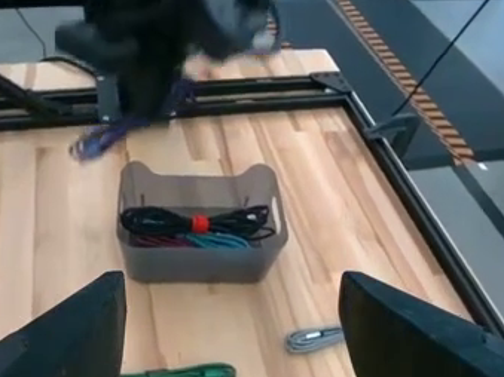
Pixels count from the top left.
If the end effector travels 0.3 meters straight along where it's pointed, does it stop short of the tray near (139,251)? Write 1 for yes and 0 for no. 1
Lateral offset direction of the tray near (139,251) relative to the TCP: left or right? left
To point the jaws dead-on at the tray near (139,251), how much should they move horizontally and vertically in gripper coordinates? left 0.072 meters and down 0.182 meters
